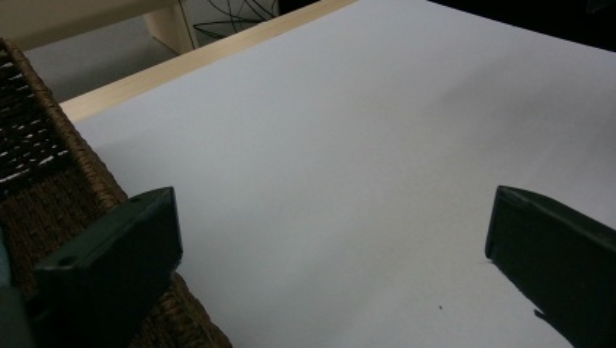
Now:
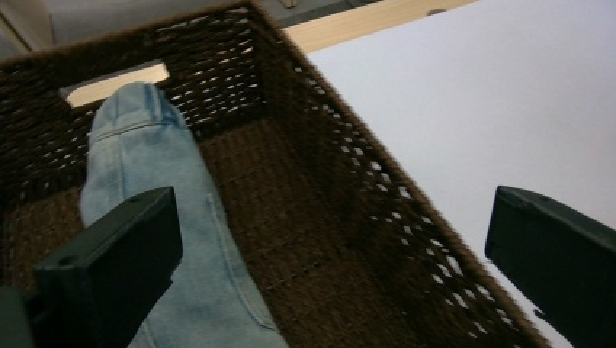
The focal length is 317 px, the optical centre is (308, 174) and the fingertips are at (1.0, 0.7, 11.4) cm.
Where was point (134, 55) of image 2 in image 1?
out of view
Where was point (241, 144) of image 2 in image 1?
[54, 192]
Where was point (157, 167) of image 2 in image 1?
out of view
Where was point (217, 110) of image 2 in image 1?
[24, 164]
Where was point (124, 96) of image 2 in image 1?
out of view
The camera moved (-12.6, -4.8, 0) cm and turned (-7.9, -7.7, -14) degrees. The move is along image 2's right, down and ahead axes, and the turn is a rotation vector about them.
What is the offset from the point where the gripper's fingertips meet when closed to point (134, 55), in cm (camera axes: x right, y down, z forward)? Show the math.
Match in image 1: out of view, so can't triangulate
Depth ≈ 24.6 cm
Right of the camera ≈ -13.6 cm
Down from the camera ≈ -9.4 cm
From the fingertips = (right, down, depth) - fingertips = (-13.6, -9.4, 24.6) - (1.0, 0.7, 11.4) = (-14.6, -10.1, 13.2) cm
Between the fingers? no
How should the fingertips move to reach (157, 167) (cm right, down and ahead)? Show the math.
Match in image 1: out of view, so can't triangulate
Depth ≈ 23.1 cm
Right of the camera = (x - centre x) × depth / focal length = (157 - 308) × 23.1 / 317 = -11.0 cm
Down from the camera = (y - centre y) × depth / focal length = (167 - 174) × 23.1 / 317 = -0.5 cm
From the fingertips = (right, down, depth) - fingertips = (-11.0, -0.5, 23.1) - (1.0, 0.7, 11.4) = (-12.0, -1.2, 11.7) cm
Between the fingers? no
